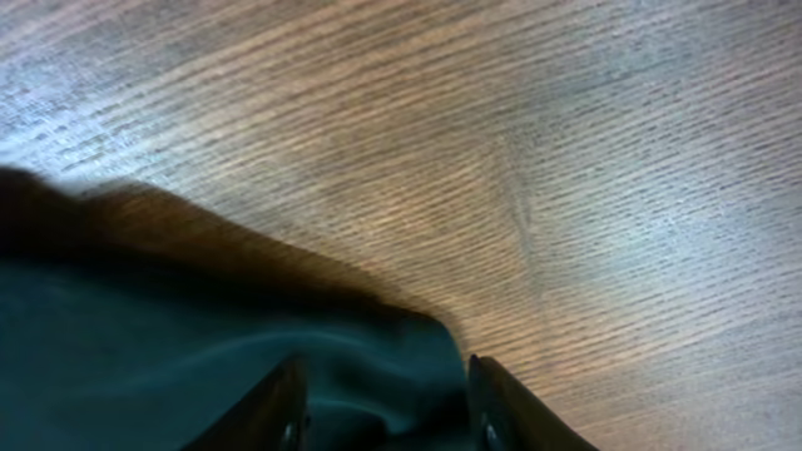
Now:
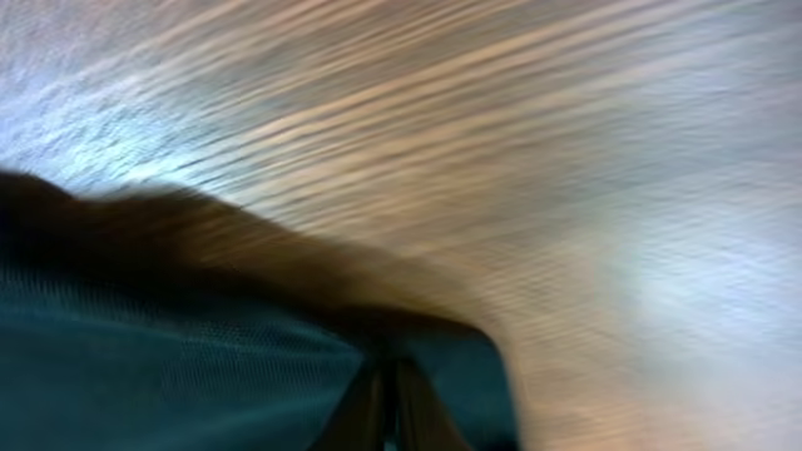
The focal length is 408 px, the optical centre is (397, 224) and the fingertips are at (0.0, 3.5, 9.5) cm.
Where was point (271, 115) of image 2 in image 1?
[177, 59]
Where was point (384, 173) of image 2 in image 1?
[289, 112]
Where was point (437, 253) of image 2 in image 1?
[344, 184]
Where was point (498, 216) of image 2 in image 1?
[395, 145]
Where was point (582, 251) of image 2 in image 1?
[471, 174]
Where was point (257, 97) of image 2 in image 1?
[162, 41]
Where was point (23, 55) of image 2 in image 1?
out of view
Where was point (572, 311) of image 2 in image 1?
[467, 230]
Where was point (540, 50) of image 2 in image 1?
out of view
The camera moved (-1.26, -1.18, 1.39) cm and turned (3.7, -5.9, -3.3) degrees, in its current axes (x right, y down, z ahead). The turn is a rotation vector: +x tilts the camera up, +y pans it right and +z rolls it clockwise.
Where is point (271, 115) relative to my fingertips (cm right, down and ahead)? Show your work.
In image 1: (177, 59)
Lens distortion: small
With the camera's turn undone = (177, 59) rotated by (-3.7, 5.9, 3.3) degrees = (241, 85)
Shift in x = 241 - 271 = -30 px
Pixels from centre = 241 - 397 = -156 px
Depth = (focal length × move right - pixels from centre × move ahead) / shift = (408 × (-1.26) - (-156) × 1.39) / (-30) = (-514.08 - (-216.84)) / (-30) = -297.24 / (-30) = 9.9 cm
Right of the camera = (x - centre x) × depth / focal length = (271 - 397) × 9.9 / 408 = -3.1 cm
Down from the camera = (y - centre y) × depth / focal length = (115 - 224) × 9.9 / 408 = -2.6 cm
From the fingertips = (right, down, depth) - fingertips = (-3.1, -2.6, 9.9) - (0.0, 3.5, 9.5) = (-3.1, -6.1, 0.4) cm
Between the fingers? no
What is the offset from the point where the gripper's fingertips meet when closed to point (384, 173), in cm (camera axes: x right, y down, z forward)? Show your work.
In image 1: (289, 112)
Lens distortion: small
With the camera's turn undone = (289, 112) rotated by (-3.7, 5.9, 3.3) degrees = (340, 137)
Shift in x = 340 - 384 = -44 px
Pixels from centre = 340 - 397 = -57 px
Depth = (focal length × move right - pixels from centre × move ahead) / shift = (408 × (-1.26) - (-57) × 1.39) / (-44) = (-514.08 - (-79.23)) / (-44) = -434.85 / (-44) = 9.9 cm
Right of the camera = (x - centre x) × depth / focal length = (384 - 397) × 9.9 / 408 = -0.3 cm
Down from the camera = (y - centre y) × depth / focal length = (173 - 224) × 9.9 / 408 = -1.2 cm
From the fingertips = (right, down, depth) - fingertips = (-0.3, -1.2, 9.9) - (0.0, 3.5, 9.5) = (-0.3, -4.7, 0.4) cm
Between the fingers? no
